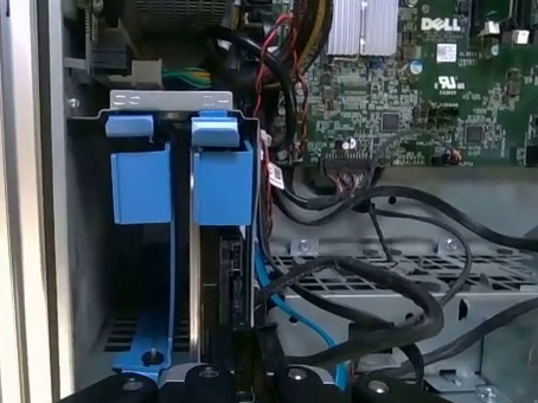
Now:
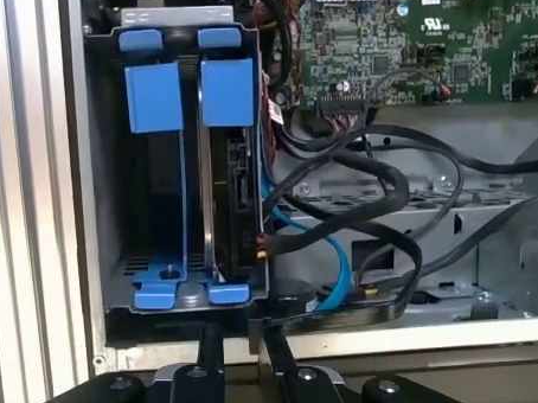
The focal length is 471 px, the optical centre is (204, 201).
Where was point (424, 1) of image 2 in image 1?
[440, 59]
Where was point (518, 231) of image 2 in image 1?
[528, 331]
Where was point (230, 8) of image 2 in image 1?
[229, 94]
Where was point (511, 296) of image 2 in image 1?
[516, 396]
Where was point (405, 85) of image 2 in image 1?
[415, 145]
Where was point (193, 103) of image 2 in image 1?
[185, 188]
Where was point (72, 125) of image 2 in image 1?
[50, 217]
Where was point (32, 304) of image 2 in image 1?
[13, 349]
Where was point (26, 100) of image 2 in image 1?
[17, 138]
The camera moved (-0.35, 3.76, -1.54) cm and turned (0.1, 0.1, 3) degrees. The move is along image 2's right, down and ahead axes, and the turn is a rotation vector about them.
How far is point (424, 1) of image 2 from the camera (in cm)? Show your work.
Match in image 1: (440, 59)
Lens distortion: small
Corrected for the turn = (440, 59) rotated by (-0.1, -0.1, -3) degrees = (431, 48)
Parallax in y = 48 - 1 = 47 px
Pixels from centre = 48 - 201 = -153 px
Depth = (focal length * move down - pixels from centre * move ahead) / parallax = (471 * 3.76 - (-153) * (-1.54)) / 47 = (1770.96 - 235.62) / 47 = 1535.34 / 47 = 32.7 cm
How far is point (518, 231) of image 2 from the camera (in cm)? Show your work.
Match in image 1: (528, 331)
Lens distortion: too large to triangulate
Estimated depth ≈ 22.7 cm
